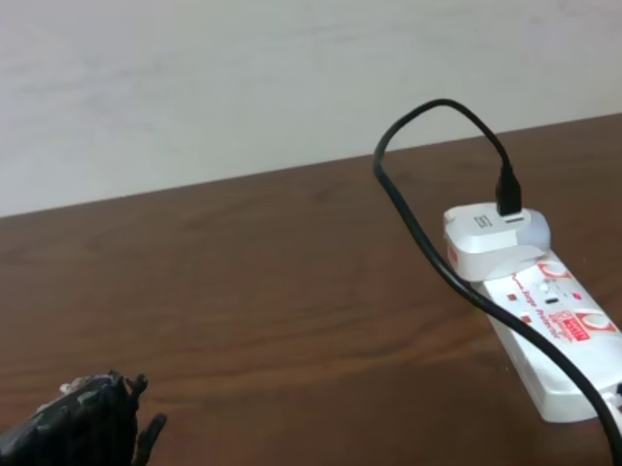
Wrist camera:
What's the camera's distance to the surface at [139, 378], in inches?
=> 13
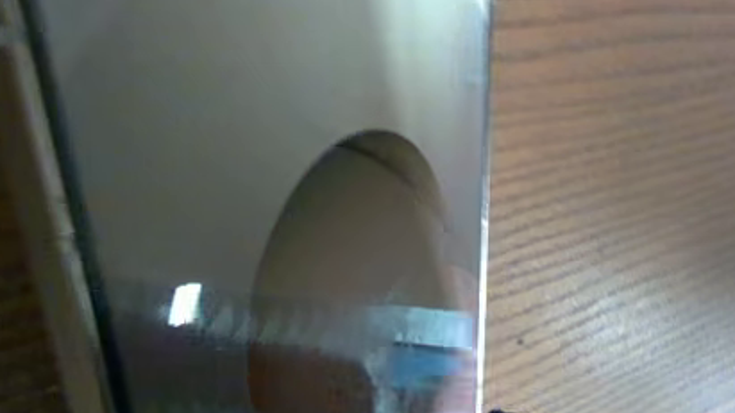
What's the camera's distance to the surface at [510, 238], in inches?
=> 5
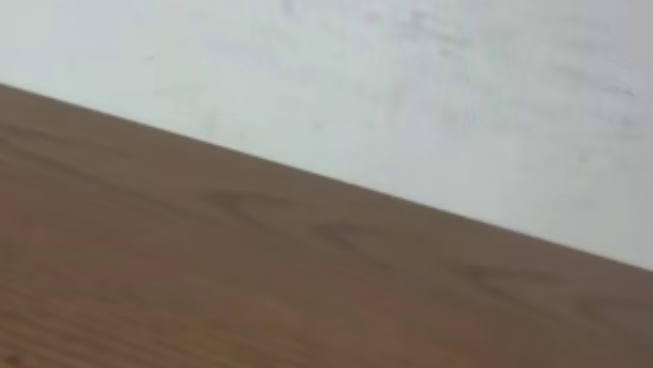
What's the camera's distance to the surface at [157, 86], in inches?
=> 23
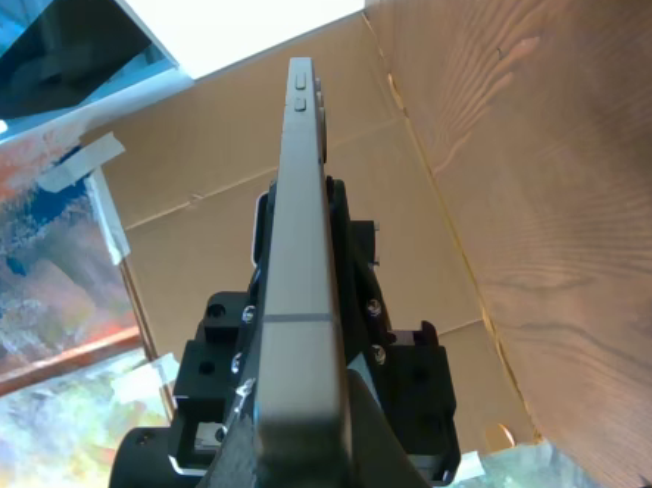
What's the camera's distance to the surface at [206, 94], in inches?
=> 34
